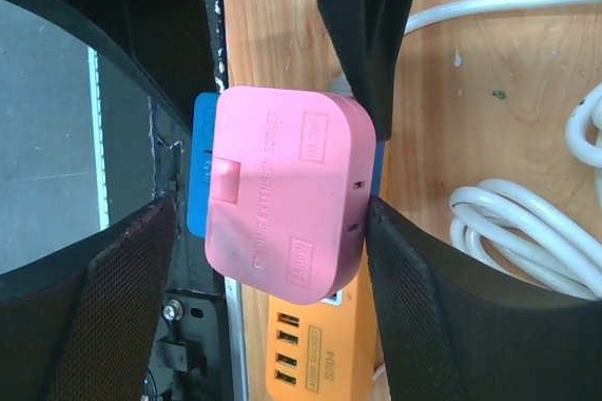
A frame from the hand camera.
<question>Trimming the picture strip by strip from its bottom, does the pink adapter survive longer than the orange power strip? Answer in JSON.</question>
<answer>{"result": "yes"}</answer>
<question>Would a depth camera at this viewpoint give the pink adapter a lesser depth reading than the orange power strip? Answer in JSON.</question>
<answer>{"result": "yes"}</answer>
